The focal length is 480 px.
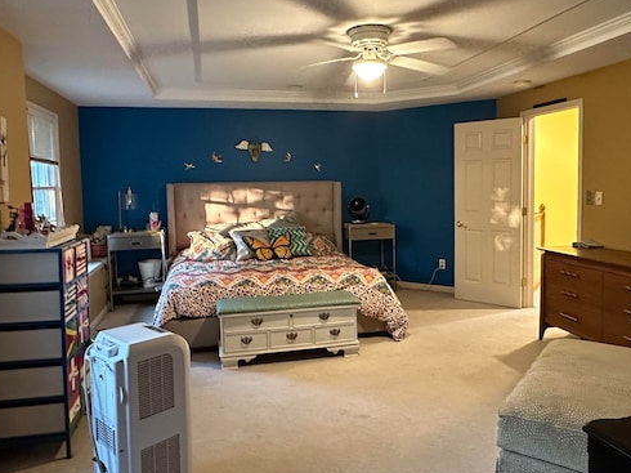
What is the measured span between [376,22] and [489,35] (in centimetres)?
95

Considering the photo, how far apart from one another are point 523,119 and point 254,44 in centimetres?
300

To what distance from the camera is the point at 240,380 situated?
347 centimetres

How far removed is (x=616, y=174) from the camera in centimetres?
399

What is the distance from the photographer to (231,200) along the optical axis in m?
5.90

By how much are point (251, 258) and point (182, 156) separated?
71.0 inches

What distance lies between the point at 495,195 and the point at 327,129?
226 cm

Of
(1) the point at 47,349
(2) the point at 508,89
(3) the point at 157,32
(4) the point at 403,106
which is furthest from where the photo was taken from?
(4) the point at 403,106

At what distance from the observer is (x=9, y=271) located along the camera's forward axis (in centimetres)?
241

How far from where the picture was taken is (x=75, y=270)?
2.65m

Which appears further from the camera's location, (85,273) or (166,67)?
(166,67)

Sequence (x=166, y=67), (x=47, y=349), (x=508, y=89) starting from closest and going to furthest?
1. (x=47, y=349)
2. (x=166, y=67)
3. (x=508, y=89)

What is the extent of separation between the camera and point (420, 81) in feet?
16.6

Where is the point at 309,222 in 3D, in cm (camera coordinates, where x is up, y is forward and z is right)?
(19, 614, -7)

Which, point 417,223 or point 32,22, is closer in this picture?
point 32,22

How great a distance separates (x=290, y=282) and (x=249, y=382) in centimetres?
99

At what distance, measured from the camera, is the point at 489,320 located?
4822 mm

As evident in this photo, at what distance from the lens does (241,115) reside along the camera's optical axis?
5.99 metres

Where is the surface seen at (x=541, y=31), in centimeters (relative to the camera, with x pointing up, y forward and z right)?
(146, 338, 162)

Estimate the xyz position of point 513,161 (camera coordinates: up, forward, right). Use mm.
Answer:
(798, 5102, 2102)

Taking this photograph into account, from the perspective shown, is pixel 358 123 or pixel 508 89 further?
pixel 358 123

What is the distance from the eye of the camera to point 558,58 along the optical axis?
3.76 meters

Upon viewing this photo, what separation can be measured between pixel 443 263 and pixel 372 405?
11.2ft
